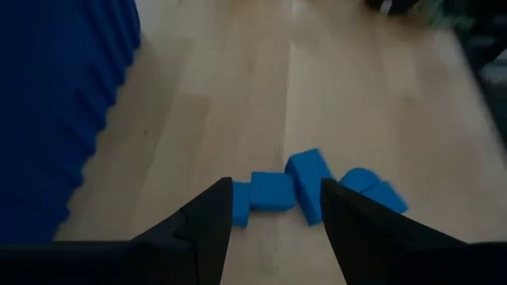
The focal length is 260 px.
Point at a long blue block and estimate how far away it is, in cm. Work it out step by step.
Position in the image: (383, 194)
Endpoints: (373, 187), (407, 206)
Apparent span = sqrt((407 - 373)^2 + (206 - 187)^2) = 39 px
Physical span: about 3.1 cm
Depth = focal length * physical span / apparent span = 260 * 3.1 / 39 = 20.7 cm
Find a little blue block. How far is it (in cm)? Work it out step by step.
Position in the image: (240, 186)
Endpoints: (240, 226), (241, 182)
Apparent span = sqrt((241 - 240)^2 + (226 - 182)^2) = 44 px
Physical span: about 3.5 cm
Depth = focal length * physical span / apparent span = 260 * 3.5 / 44 = 20.7 cm
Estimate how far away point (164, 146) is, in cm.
25.9
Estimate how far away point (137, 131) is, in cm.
26.6
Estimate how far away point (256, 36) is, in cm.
35.3
